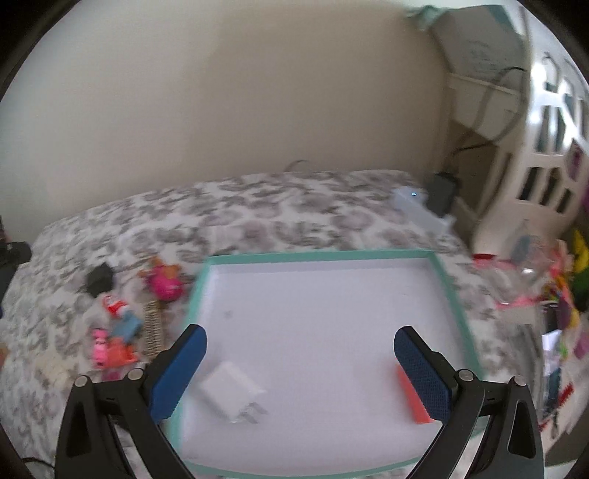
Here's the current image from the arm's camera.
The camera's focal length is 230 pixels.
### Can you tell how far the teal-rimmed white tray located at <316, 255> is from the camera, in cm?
about 26.8 cm

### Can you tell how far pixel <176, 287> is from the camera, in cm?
about 24.7 cm

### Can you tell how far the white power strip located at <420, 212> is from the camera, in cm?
about 33.4 cm

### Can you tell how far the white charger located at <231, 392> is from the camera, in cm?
about 16.1 cm

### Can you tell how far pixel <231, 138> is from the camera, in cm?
about 43.4 cm

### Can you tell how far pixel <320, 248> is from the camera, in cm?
about 31.2 cm

